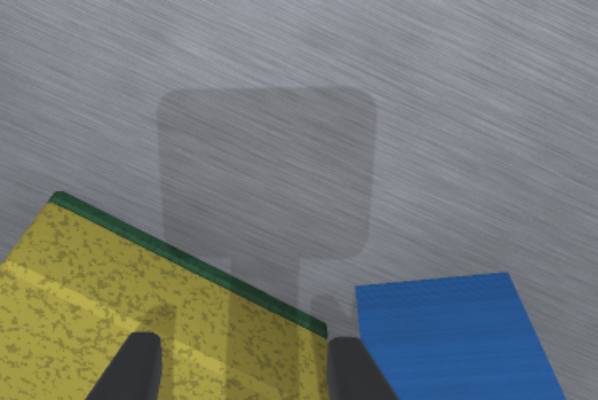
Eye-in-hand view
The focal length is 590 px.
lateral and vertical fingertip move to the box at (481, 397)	5.6 centimetres right / 1.6 centimetres down
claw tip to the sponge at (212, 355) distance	3.0 centimetres
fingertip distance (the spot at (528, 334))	7.7 centimetres
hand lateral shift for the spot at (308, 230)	1.9 centimetres right
